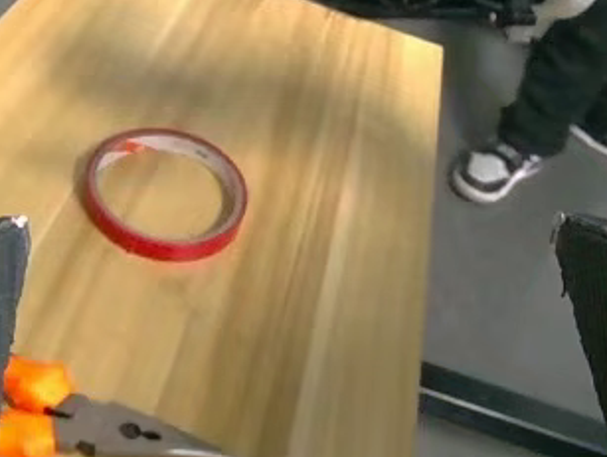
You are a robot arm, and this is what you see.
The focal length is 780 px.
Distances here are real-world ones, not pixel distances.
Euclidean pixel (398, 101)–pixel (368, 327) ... 19.1cm
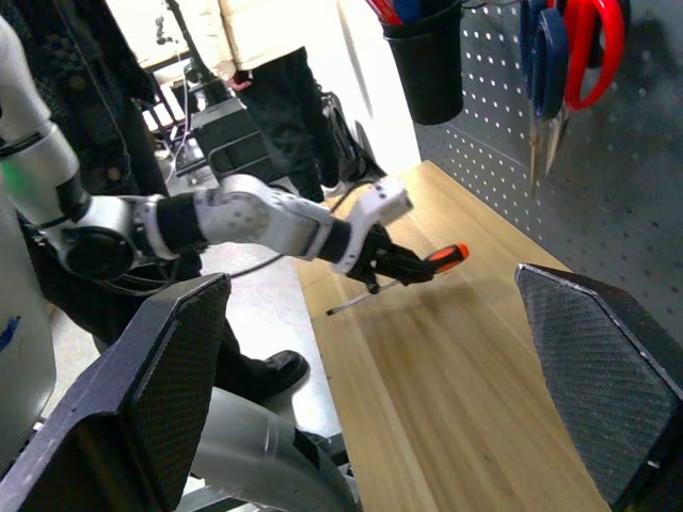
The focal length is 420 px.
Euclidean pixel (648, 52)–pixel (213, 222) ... 35.6cm
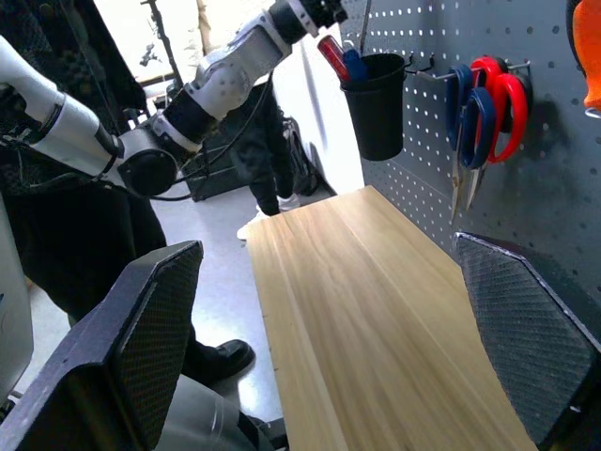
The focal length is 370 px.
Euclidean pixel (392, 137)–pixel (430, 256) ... 19.5cm
